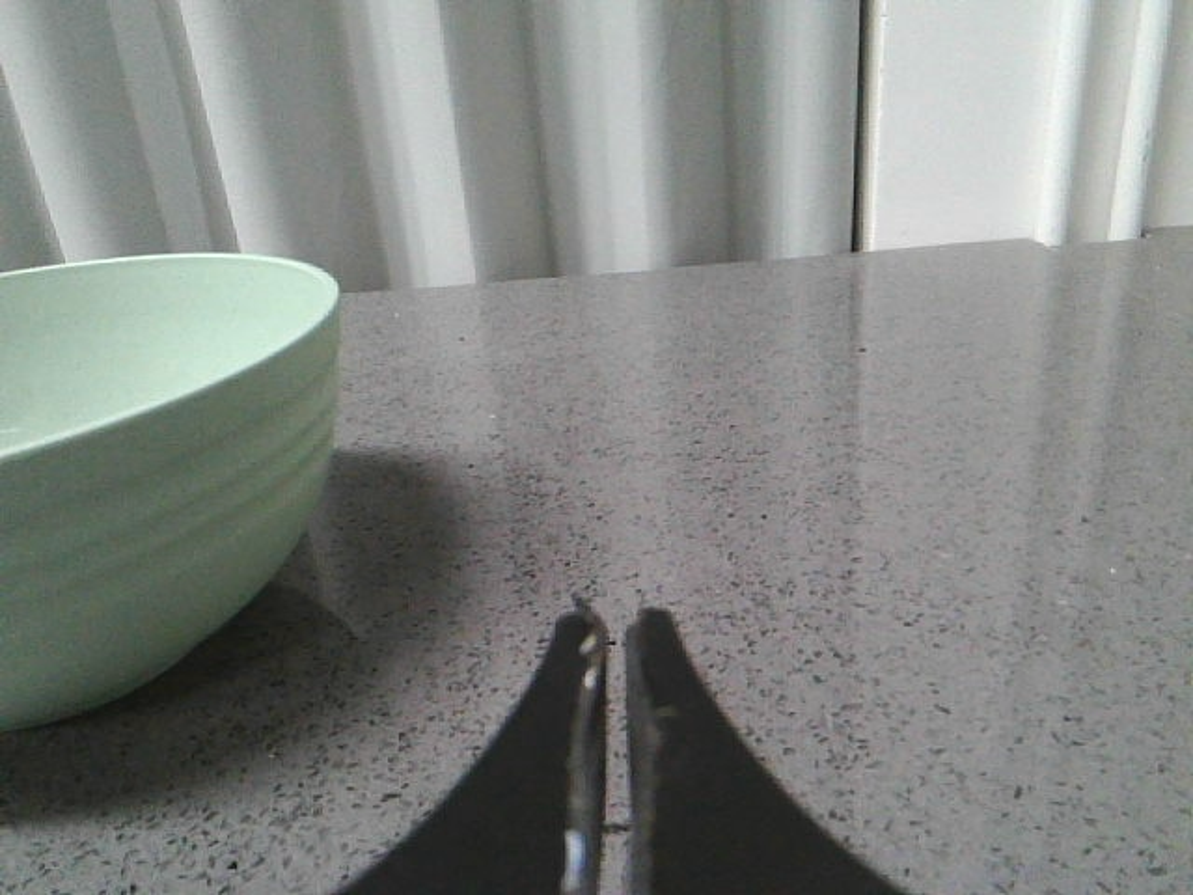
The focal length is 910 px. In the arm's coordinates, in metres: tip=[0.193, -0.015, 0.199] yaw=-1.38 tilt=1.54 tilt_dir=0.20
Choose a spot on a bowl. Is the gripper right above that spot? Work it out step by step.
Bowl: pixel (101, 498)
Where the gripper would land: below the image
Error right in the image ≈ -0.105 m
Error up in the image ≈ 0.076 m
Image right, in the arm's axes = (cos(yaw), sin(yaw)) = (cos(-1.38), sin(-1.38)) = (0.190, -0.982)
Image up, in the arm's axes = (-sin(yaw), cos(yaw)) = (0.982, 0.190)
Move = error right × image right + error up × image up = -0.105 × (0.190, -0.982) + 0.076 × (0.982, 0.190) = (0.055, 0.118) m
Target = tip + move = (0.193, -0.015) + (0.055, 0.118) = (0.248, 0.103) m
Distance to move = √(0.055² + 0.118²) = 0.130 m
Lined up (within 0.02 m)? 0.130 ≥ 0.02, so no
